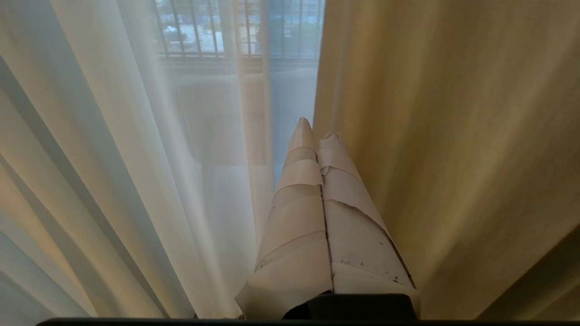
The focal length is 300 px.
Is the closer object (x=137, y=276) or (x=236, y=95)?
(x=236, y=95)

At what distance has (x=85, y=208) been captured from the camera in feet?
1.914

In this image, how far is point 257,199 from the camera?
2.328 feet

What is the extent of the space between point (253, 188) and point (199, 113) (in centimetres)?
22.1

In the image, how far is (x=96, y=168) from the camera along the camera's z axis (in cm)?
54.7

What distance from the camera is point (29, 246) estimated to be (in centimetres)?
58.1

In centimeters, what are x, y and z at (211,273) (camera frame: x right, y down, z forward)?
(-23.5, 32.2, 88.9)

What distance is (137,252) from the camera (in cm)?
73.1

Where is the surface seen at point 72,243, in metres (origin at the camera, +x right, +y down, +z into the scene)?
(-0.456, 0.159, 0.612)

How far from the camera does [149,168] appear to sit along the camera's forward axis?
59.4cm

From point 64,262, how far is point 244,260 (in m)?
0.436

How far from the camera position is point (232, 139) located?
0.587 meters

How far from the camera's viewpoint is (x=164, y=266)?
821mm

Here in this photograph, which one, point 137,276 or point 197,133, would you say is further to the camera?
point 137,276

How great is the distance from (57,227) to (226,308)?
672 mm
